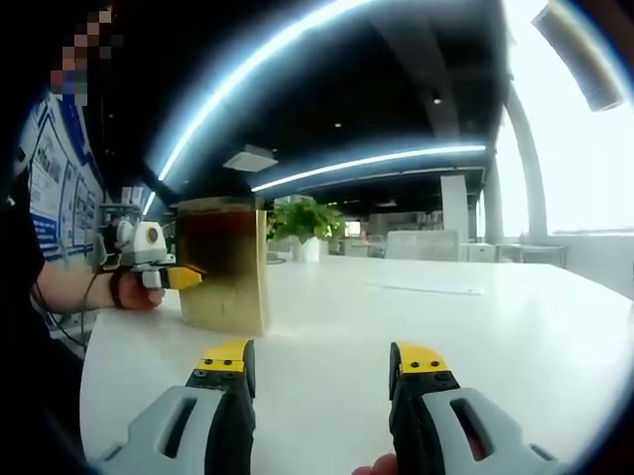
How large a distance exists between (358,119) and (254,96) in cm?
161.2

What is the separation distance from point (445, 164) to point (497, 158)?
1.363 meters

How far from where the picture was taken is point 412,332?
0.226m

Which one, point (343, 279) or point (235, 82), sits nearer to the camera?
point (343, 279)

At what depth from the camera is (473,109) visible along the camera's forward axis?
2.089m

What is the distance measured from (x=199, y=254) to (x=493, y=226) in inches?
205.01

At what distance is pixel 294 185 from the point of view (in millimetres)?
5219

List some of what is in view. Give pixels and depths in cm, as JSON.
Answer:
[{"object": "white table", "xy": [476, 326], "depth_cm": 20.3}, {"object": "thin flat white strip", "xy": [425, 289], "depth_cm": 42.5}, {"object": "potted plant", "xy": [303, 225], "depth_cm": 95.0}]

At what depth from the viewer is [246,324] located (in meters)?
0.233

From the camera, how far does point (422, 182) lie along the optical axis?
16.222 ft

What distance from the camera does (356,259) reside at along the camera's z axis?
43.57 inches

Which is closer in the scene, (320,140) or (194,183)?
(320,140)

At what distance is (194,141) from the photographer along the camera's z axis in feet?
10.215

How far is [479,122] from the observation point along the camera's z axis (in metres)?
2.328

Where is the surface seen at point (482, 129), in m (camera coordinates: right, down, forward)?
(2.867, -1.952, 2.469)

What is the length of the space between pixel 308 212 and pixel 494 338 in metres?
0.850

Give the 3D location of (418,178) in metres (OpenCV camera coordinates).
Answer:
(2.593, -1.536, 4.854)

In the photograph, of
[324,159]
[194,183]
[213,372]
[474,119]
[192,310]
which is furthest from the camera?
[194,183]
